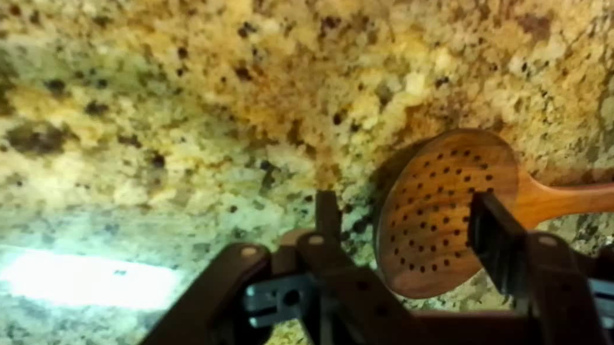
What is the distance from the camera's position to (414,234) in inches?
7.55

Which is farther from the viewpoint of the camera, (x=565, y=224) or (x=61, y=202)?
(x=565, y=224)

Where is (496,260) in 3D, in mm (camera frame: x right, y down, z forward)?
(60, 28, 133)

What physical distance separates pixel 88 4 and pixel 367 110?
0.331ft

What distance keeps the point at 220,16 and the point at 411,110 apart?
0.085m

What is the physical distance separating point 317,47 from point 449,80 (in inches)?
2.47

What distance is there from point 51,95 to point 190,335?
0.301ft

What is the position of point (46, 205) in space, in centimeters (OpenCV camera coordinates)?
(-8.5, 1.1, 14.5)

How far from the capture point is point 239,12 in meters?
0.145

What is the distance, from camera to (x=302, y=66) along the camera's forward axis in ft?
0.520

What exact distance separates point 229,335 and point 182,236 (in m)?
0.076

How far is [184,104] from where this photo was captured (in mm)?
149

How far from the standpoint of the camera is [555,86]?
206 mm

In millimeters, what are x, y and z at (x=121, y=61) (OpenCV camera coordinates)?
(-58, -34, 138)

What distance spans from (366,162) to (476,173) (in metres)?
0.052

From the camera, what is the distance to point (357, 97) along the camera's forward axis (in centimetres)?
17.1

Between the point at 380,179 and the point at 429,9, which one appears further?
the point at 380,179

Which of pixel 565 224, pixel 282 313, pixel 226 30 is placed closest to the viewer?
pixel 282 313

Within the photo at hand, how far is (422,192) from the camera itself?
0.186 meters

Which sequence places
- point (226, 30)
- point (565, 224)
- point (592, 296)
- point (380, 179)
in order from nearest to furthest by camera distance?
point (592, 296) < point (226, 30) < point (380, 179) < point (565, 224)

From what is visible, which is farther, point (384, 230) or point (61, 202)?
point (384, 230)

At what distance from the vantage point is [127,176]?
151mm

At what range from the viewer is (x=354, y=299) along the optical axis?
8.8 cm
